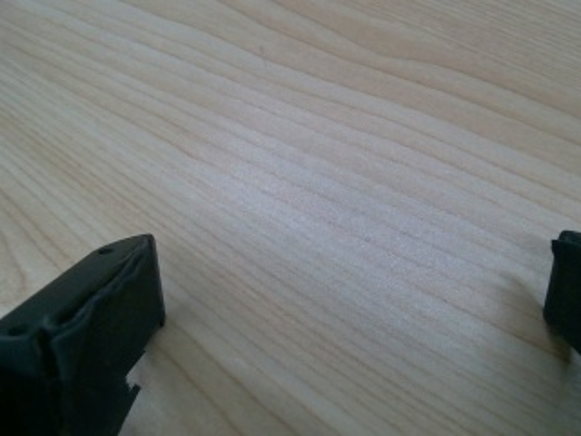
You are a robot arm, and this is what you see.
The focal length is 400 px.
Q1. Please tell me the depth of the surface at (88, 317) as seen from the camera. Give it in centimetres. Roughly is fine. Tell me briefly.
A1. Close to 6 cm.

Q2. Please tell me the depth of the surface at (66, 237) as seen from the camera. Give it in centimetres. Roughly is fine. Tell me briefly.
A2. Close to 11 cm.

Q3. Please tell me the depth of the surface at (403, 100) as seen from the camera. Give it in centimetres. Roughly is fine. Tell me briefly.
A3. Close to 12 cm.

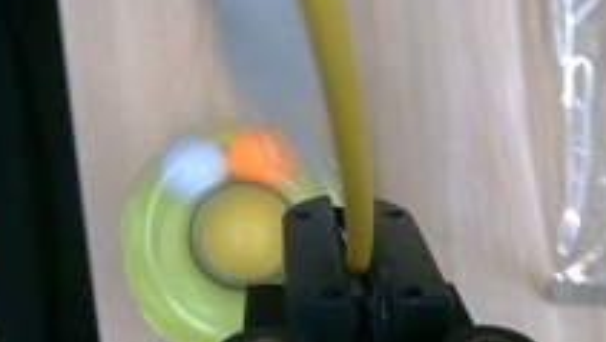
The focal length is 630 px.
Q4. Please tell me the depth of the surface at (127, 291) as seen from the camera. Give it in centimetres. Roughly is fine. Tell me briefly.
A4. Close to 27 cm.

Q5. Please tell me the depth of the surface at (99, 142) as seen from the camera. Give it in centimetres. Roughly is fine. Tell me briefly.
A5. Close to 27 cm.

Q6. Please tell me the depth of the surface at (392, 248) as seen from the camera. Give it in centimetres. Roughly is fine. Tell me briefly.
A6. Close to 10 cm.

